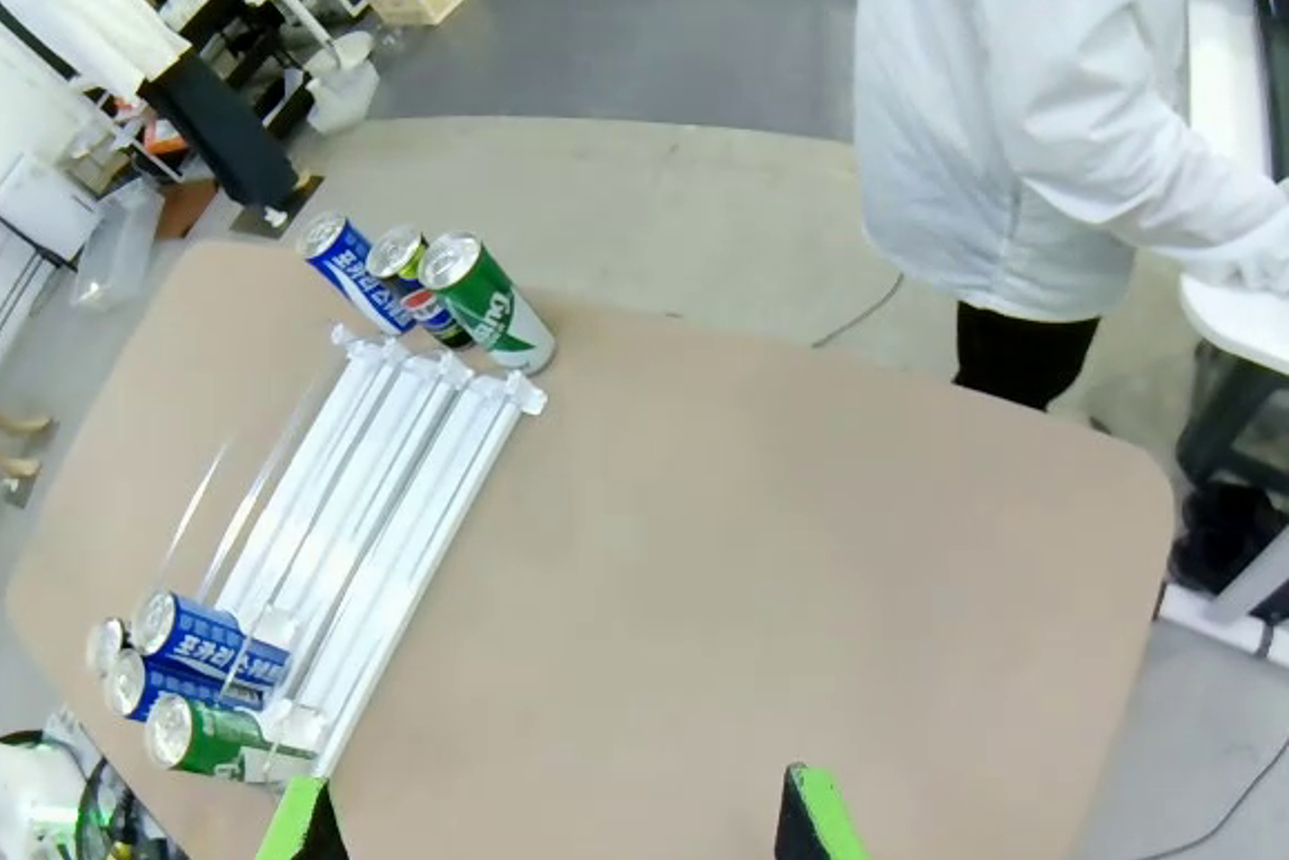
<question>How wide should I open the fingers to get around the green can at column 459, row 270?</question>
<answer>4.6 centimetres</answer>
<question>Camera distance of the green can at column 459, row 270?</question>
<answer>54.7 centimetres</answer>
